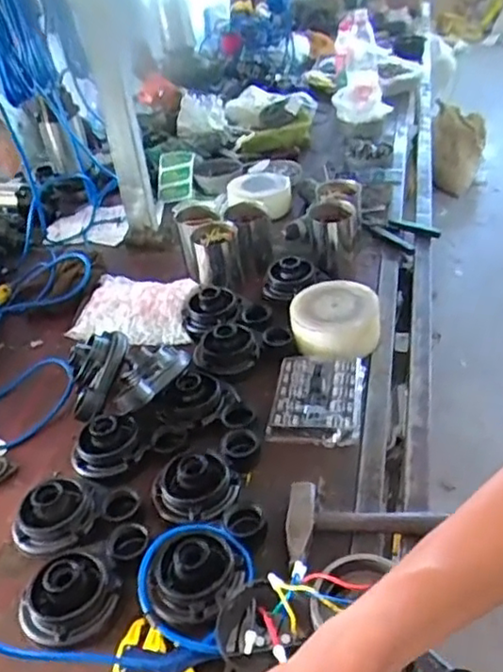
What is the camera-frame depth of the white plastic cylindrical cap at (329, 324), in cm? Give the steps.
Edges: (289, 320), (380, 320)
Actual size across the view ≈ 15.8 cm
Apparent size = 380 - 289 = 91 px
Focal length ≈ 630 px
Depth = focal length · actual size / apparent size = 630 · 15.8 / 91 = 109.4 cm
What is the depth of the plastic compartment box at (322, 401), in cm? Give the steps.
Edges: (270, 408), (362, 408)
Actual size across the view ≈ 14.4 cm
Apparent size = 362 - 270 = 92 px
Depth = focal length · actual size / apparent size = 630 · 14.4 / 92 = 98.6 cm
